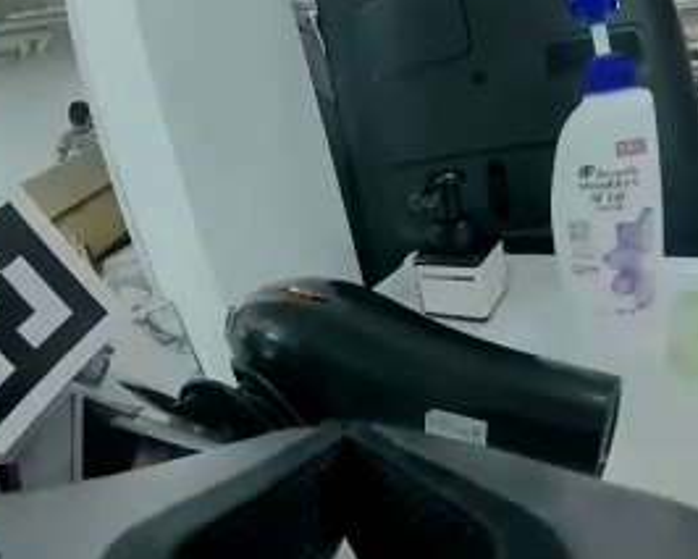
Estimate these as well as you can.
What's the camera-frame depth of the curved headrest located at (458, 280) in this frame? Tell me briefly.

There isn't a curved headrest in this view.

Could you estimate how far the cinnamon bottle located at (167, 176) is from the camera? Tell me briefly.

No cinnamon bottle in view, so I can't say.

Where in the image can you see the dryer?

(421, 381)

